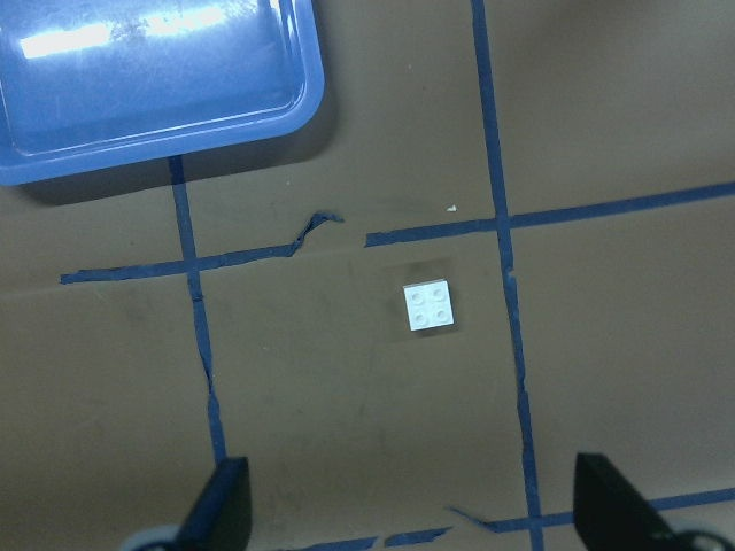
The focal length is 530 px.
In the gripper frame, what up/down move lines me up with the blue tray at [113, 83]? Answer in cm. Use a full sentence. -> The gripper's vertical error to the blue tray at [113, 83], expressed in its own frame, is 18.0 cm up.
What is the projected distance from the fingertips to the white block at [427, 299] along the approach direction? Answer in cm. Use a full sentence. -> The approach-axis offset between the TCP and the white block at [427, 299] is 22.6 cm.
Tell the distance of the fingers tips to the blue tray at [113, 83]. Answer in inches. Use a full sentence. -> The blue tray at [113, 83] lies roughly 14.7 in from the fingertips.
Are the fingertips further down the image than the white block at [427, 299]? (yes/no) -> Yes.
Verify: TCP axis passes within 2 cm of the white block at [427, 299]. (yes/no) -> no
